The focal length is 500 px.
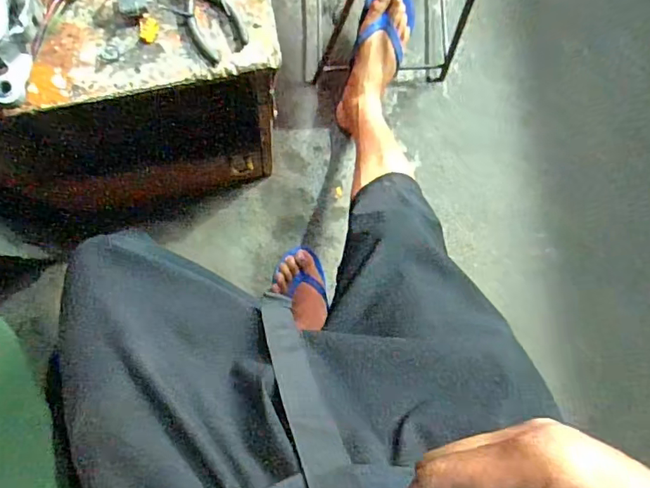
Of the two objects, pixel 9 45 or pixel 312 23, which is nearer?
pixel 9 45

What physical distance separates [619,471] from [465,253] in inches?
36.28

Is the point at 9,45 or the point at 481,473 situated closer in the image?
the point at 481,473

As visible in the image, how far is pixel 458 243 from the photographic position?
3.580ft

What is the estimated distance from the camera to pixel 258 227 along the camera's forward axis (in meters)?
0.99

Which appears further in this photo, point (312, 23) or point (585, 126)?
point (585, 126)

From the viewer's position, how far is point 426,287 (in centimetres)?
52.5

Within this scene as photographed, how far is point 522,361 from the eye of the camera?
1.541 feet

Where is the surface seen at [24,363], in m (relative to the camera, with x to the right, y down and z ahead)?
(-0.456, 0.181, 0.693)

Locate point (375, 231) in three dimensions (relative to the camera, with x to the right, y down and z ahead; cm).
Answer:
(5.2, -1.3, 58.3)

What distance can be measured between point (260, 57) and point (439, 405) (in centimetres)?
37.9

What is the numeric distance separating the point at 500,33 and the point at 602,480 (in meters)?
1.09

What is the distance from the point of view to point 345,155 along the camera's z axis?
1.04 meters

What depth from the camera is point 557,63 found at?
1.19 meters

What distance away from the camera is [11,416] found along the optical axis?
68.9cm

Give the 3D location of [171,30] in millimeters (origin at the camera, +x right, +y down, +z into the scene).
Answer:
(-166, -224, 521)

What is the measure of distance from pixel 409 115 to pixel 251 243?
0.43m

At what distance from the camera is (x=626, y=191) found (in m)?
1.20

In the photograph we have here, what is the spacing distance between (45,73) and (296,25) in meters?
0.68

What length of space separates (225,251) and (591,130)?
0.84m

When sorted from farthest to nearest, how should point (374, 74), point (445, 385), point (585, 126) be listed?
point (585, 126)
point (374, 74)
point (445, 385)

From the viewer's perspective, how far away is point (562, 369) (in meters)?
1.12

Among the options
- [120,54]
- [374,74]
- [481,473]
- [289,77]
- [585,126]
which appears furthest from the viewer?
[585,126]
